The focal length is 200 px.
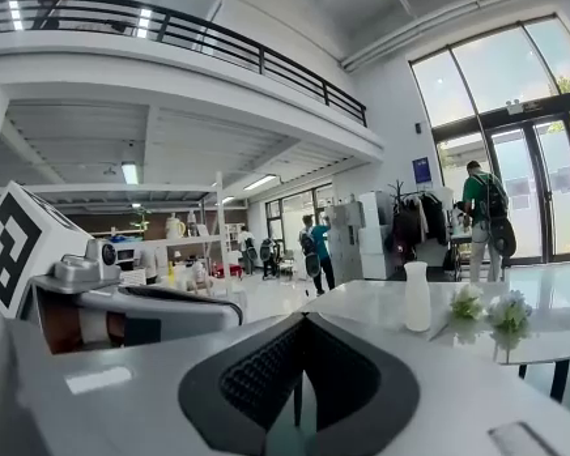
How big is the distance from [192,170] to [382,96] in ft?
14.208

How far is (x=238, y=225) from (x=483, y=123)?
6.224 meters

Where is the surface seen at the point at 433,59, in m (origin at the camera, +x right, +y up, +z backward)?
(2.981, 3.505, -2.577)

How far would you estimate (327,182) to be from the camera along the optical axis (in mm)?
5034

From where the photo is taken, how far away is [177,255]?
607.7 cm

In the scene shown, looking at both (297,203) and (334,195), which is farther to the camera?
(297,203)

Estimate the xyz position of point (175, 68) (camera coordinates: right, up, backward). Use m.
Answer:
(-1.007, 1.377, -1.347)

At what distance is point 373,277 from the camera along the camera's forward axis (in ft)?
11.417

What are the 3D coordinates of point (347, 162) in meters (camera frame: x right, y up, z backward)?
(1.407, 1.503, -4.226)

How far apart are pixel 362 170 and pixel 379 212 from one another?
1116 mm

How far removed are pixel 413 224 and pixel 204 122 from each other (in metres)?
3.302

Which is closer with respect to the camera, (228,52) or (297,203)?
(228,52)

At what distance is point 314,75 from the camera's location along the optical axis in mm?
2757

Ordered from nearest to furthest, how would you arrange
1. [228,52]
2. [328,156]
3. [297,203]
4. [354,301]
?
1. [354,301]
2. [228,52]
3. [328,156]
4. [297,203]

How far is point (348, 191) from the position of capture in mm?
4370

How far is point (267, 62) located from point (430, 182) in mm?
3356

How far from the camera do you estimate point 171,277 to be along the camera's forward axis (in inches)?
67.80

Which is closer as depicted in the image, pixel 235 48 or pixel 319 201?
pixel 235 48

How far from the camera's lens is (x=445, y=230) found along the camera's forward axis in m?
2.603

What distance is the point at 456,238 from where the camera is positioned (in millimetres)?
2110

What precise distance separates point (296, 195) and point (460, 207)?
4.089m

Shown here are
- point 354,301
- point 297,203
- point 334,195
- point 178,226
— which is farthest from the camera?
point 297,203

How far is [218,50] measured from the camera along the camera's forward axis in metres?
1.883
